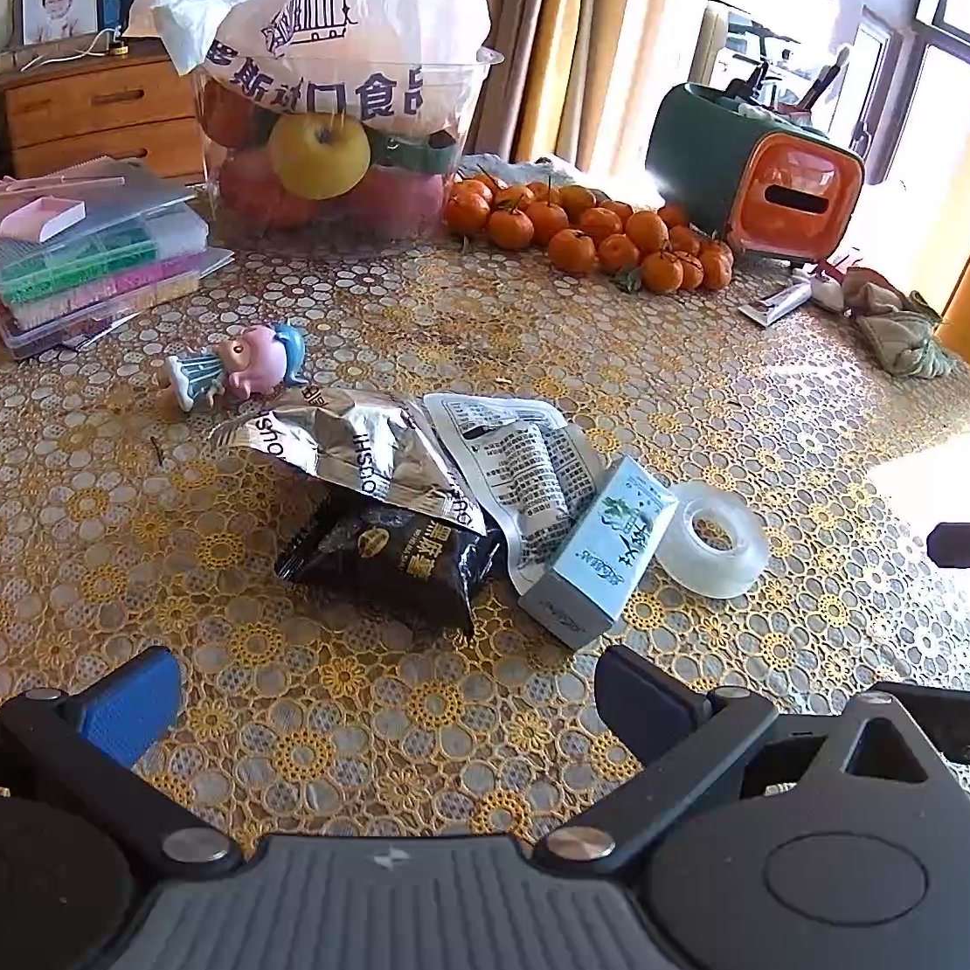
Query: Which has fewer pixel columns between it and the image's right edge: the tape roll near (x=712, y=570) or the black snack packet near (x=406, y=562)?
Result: The tape roll
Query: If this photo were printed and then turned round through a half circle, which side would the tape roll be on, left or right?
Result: Left
